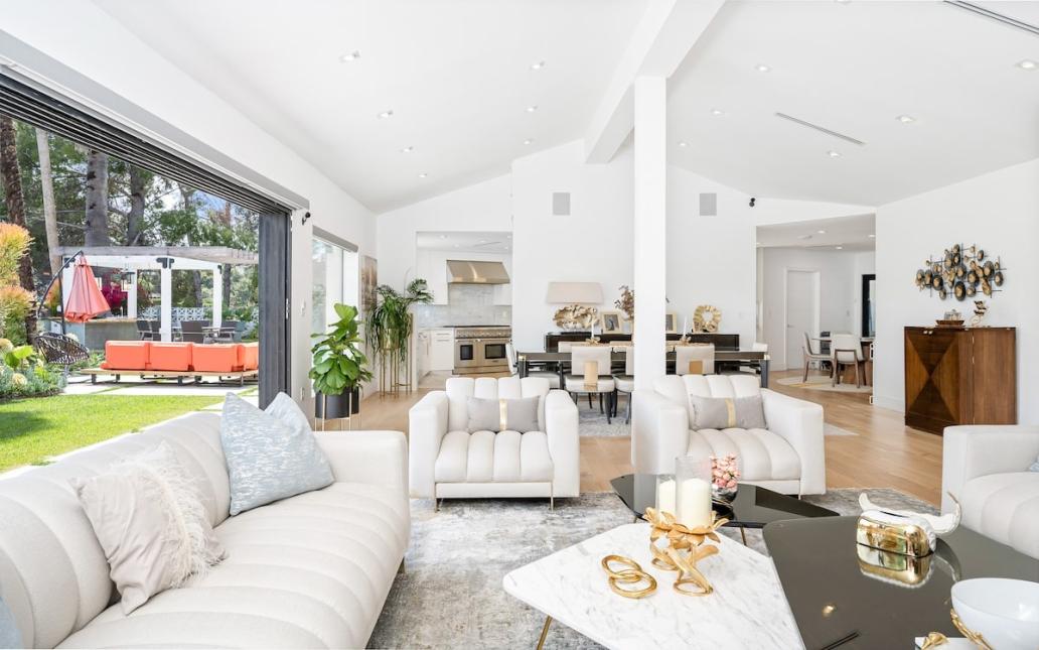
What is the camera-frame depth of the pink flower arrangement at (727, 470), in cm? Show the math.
Edges: (726, 454), (726, 490)
Real size across the line of sight ≈ 15.3 cm
Size in the image = 490 − 454 = 36 px
Focal length ≈ 570 px
Depth = focal length × real size ÷ size in the image = 570 × 15.3 ÷ 36 = 242.2 cm
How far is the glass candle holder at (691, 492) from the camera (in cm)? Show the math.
Edges: (694, 455), (694, 529)
Real size across the line of sight ≈ 23.4 cm
Size in the image = 529 − 455 = 74 px
Depth = focal length × real size ÷ size in the image = 570 × 23.4 ÷ 74 = 180.2 cm
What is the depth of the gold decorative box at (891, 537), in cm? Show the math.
Edges: (856, 526), (936, 542)
Real size across the line of sight ≈ 23.6 cm
Size in the image = √((936 − 856)² + (542 − 526)²) = 82 px
Depth = focal length × real size ÷ size in the image = 570 × 23.6 ÷ 82 = 164.0 cm
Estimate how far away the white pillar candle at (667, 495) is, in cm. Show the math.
Edges: (671, 479), (671, 515)
Real size across the line of sight ≈ 12.2 cm
Size in the image = 515 − 479 = 36 px
Depth = focal length × real size ÷ size in the image = 570 × 12.2 ÷ 36 = 193.2 cm
